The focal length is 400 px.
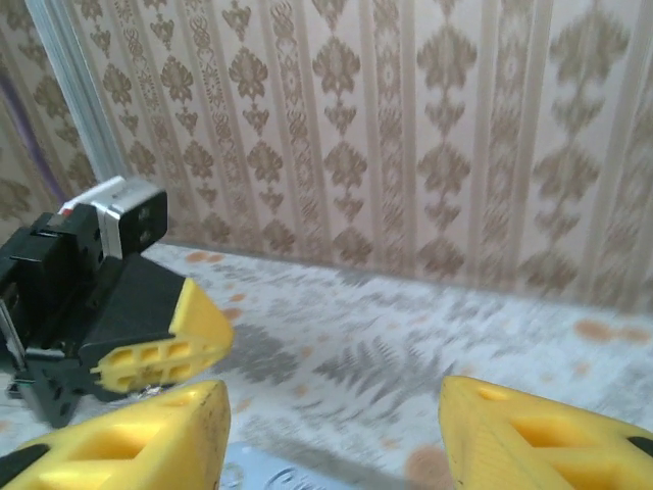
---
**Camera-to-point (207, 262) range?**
0.702 metres

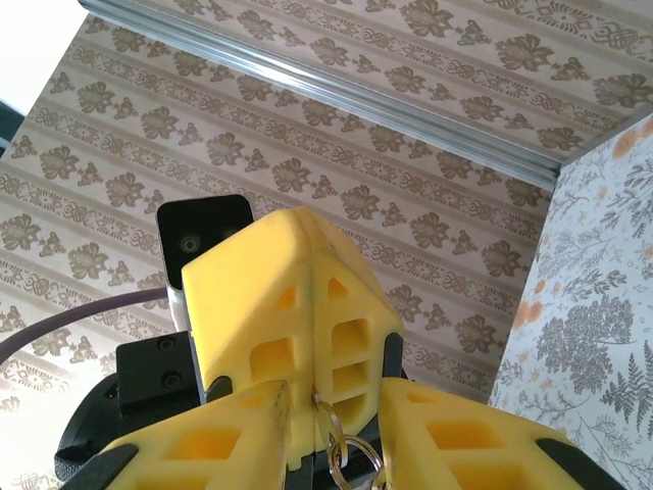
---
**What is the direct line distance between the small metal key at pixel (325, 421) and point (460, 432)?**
0.037 metres

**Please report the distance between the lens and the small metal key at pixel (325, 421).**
0.098 metres

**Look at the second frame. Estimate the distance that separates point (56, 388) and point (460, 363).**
0.686 metres

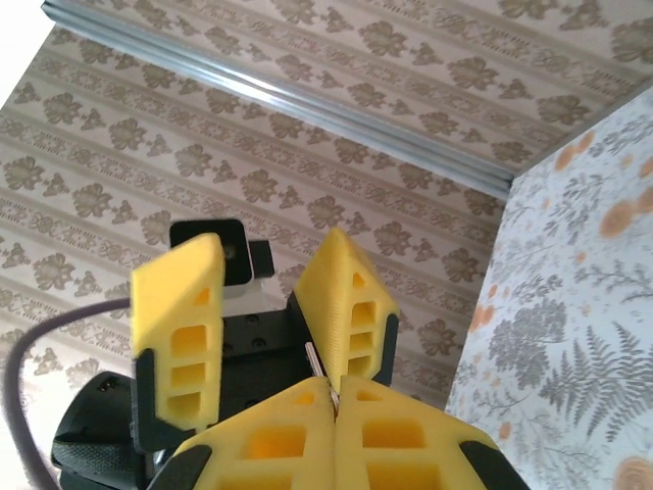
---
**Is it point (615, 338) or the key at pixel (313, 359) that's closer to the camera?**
The key at pixel (313, 359)

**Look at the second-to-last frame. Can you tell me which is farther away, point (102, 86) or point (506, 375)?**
Point (102, 86)

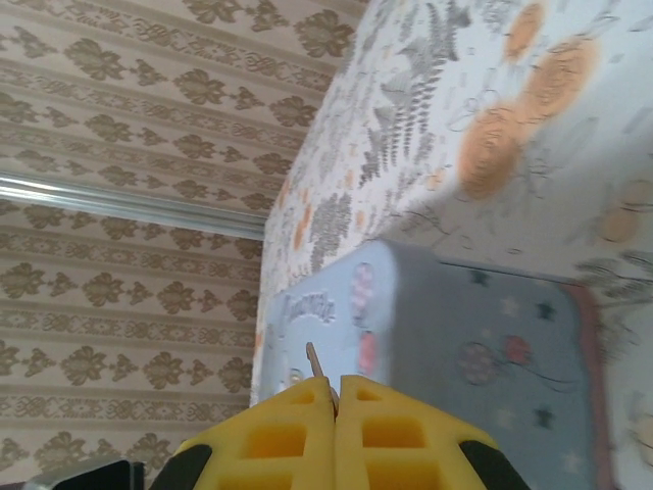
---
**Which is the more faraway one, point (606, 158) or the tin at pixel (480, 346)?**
Point (606, 158)

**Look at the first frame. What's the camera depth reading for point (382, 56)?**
0.493 metres

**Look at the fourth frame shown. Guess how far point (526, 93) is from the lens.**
0.172 metres

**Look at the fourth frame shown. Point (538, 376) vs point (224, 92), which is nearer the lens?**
Point (538, 376)

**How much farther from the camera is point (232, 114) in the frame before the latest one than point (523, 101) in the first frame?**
0.328 metres

